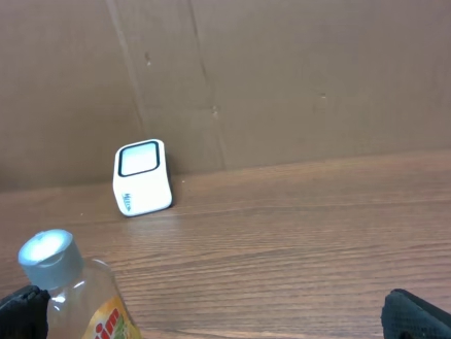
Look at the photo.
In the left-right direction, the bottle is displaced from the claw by 3.2 inches to the left.
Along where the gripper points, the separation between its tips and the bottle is 3.0 inches.
